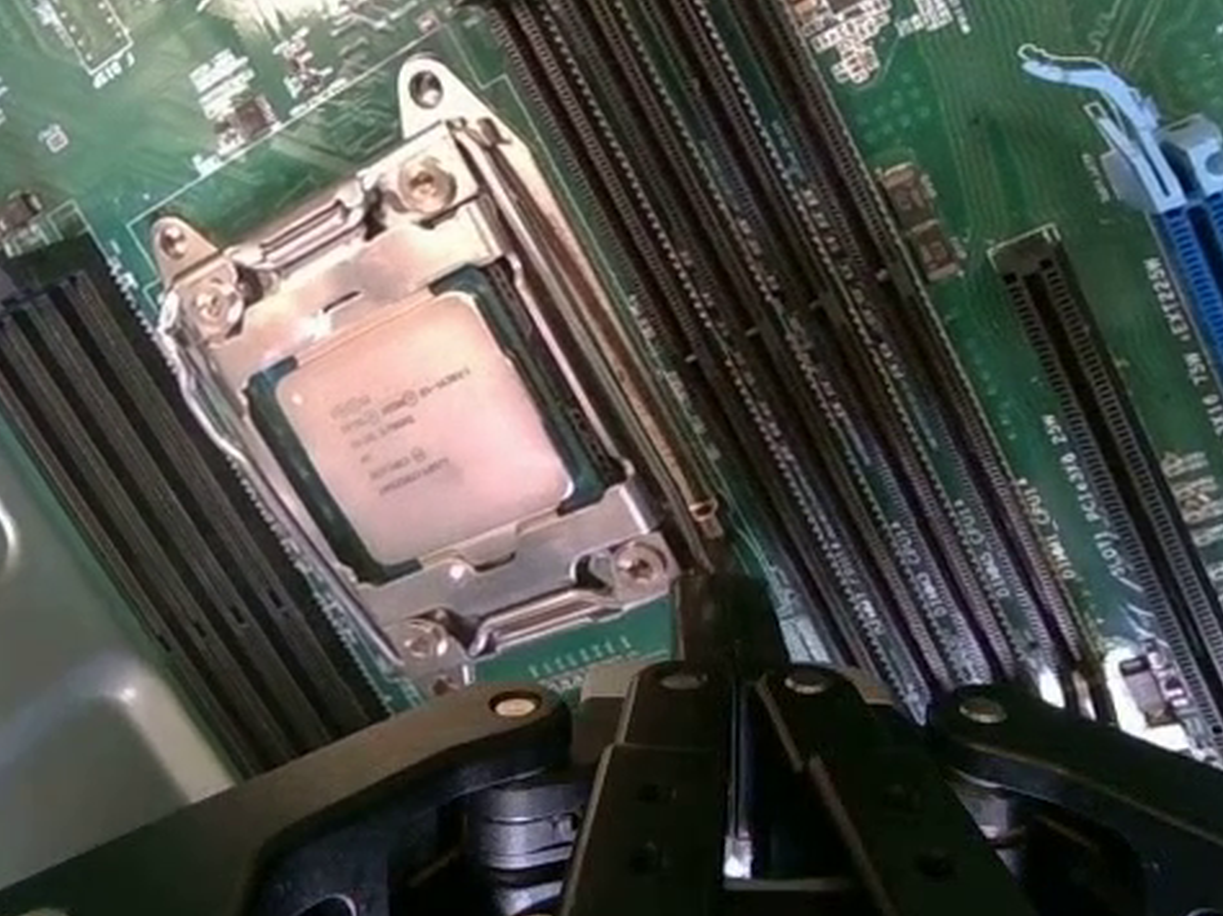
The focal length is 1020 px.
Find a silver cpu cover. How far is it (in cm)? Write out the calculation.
Position in the image: (408, 359)
Endpoints: (310, 199), (577, 623)
Apparent span = sqrt((577 - 310)**2 + (623 - 199)**2) = 501 px
Actual span ~ 8.2 cm
Depth = focal length * actual span / apparent span = 1020 * 8.2 / 501 = 16.7 cm
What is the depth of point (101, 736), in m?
0.20
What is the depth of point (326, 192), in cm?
15.8
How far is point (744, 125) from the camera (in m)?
0.14
